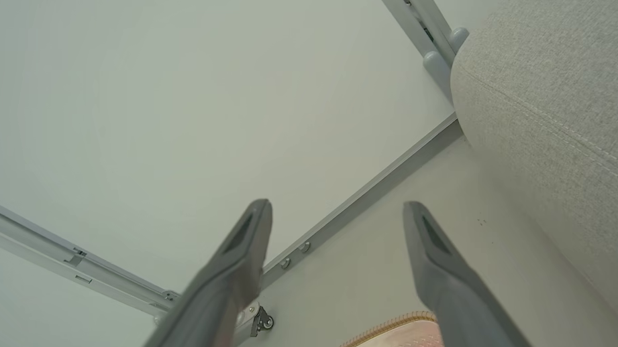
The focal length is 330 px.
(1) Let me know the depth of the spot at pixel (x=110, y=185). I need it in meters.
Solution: 0.784m
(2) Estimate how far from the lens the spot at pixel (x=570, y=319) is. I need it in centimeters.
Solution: 41.1cm
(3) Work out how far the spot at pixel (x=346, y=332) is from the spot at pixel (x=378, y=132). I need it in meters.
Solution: 0.445m
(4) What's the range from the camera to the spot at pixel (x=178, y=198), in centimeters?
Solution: 81.5cm
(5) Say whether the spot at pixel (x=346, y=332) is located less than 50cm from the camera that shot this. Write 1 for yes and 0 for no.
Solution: 0
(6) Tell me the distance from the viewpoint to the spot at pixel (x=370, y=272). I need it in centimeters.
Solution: 73.7cm
